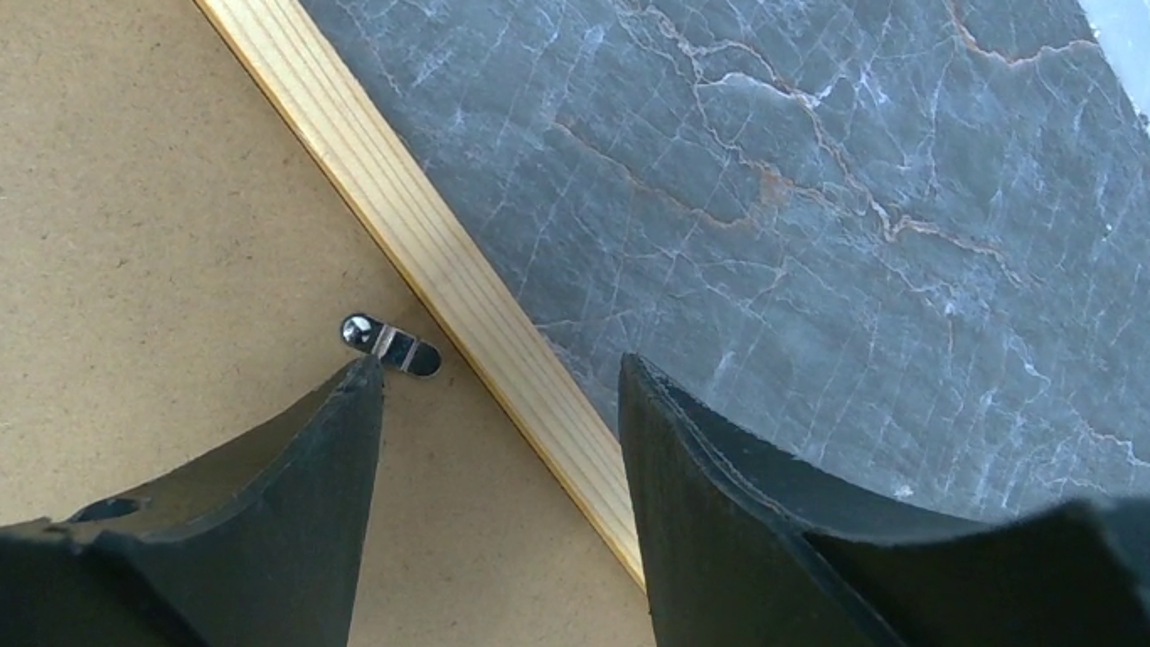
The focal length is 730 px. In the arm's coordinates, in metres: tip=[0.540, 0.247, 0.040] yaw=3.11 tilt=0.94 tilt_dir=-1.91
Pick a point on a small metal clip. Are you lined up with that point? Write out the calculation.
Small metal clip: pixel (367, 334)
Spot straight below the gripper: (483, 364)
Gap right in the image ≈ -0.024 m
Gap up in the image ≈ 0.007 m
Image right, in the arm's axes = (cos(yaw), sin(yaw)) = (cos(3.11), sin(3.11)) = (-1.000, 0.032)
Image up, in the arm's axes = (-sin(yaw), cos(yaw)) = (-0.032, -1.000)
Move = gap right × image right + gap up × image up = -0.024 × (-1.000, 0.032) + 0.007 × (-0.032, -1.000) = (0.024, -0.008) m
Target = tip + move = (0.540, 0.247) + (0.024, -0.008) = (0.564, 0.239) m
Length of the move = √(0.024² + (-0.008)²) = 0.025 m
Lined up (within 0.02 m)? 0.025 ≥ 0.02, so no
